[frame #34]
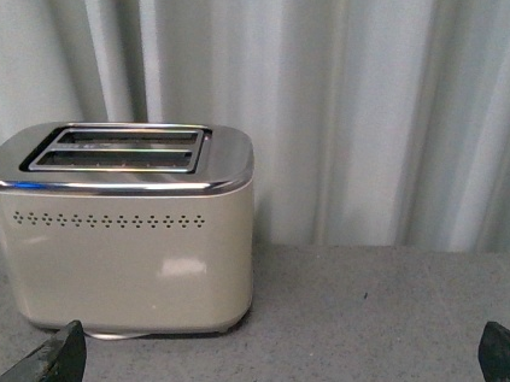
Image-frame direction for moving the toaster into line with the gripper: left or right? Right.
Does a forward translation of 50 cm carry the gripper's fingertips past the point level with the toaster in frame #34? Yes.
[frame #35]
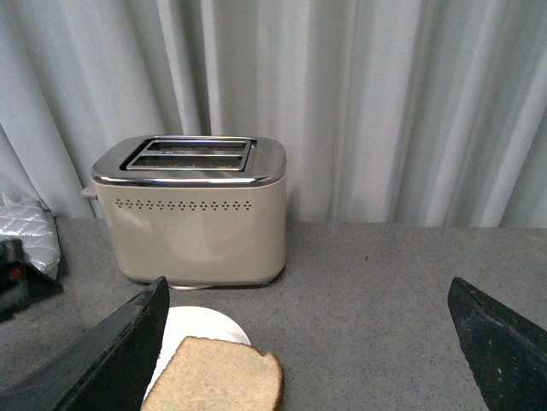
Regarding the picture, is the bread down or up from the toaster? Down.
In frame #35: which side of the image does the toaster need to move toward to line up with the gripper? Right.
